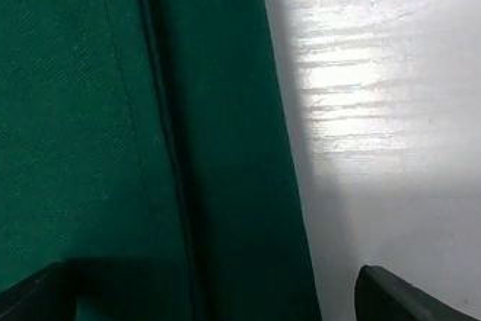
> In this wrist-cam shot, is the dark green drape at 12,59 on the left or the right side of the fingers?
Left.
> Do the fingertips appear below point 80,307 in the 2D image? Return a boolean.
False.
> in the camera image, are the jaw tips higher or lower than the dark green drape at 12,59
Lower.
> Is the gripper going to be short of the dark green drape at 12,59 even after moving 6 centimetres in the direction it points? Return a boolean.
False
